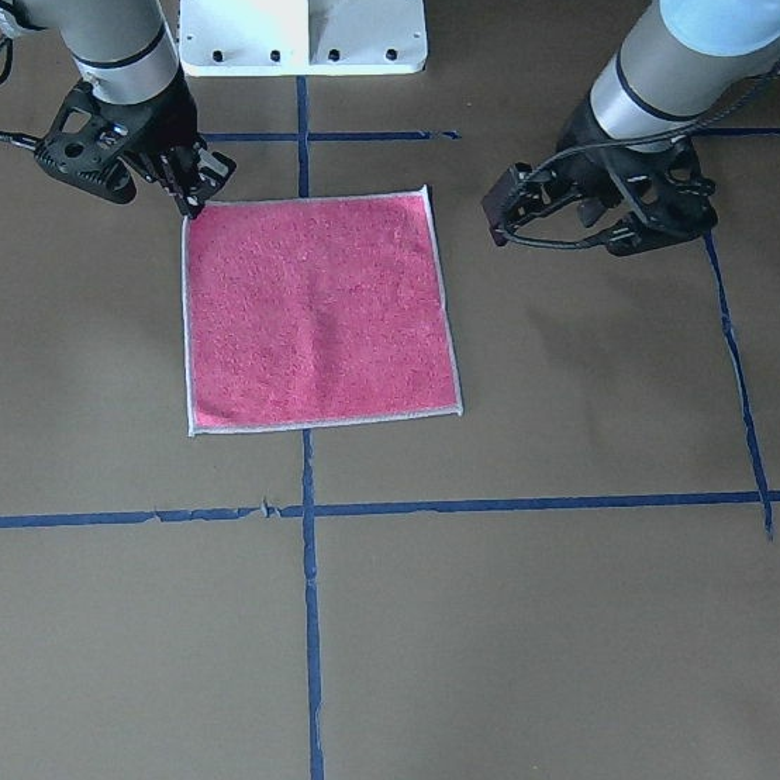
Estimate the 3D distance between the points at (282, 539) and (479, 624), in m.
0.179
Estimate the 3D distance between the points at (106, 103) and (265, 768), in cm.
52.6
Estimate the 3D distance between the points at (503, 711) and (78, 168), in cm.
53.8
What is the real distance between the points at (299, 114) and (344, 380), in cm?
30.9
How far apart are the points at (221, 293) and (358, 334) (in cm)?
13.5
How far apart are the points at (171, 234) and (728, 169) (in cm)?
57.3
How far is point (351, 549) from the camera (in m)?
0.820
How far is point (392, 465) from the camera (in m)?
0.857
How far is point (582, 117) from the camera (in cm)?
71.5
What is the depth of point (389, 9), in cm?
105.5
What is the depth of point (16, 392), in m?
0.870
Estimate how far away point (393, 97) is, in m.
1.021
